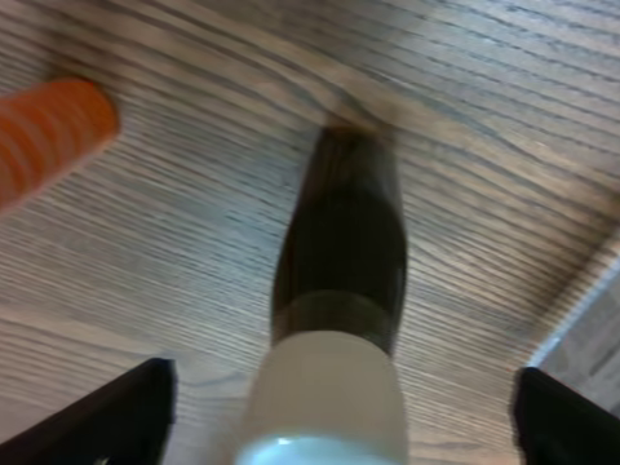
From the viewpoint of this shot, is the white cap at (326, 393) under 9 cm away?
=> yes
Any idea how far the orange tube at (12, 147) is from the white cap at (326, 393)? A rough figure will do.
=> roughly 11 cm
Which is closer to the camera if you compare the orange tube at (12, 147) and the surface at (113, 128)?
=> the orange tube at (12, 147)
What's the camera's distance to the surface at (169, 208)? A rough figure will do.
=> roughly 17 cm
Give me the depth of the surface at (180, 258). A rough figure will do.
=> roughly 19 cm
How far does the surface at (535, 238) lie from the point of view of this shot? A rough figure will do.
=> roughly 16 cm
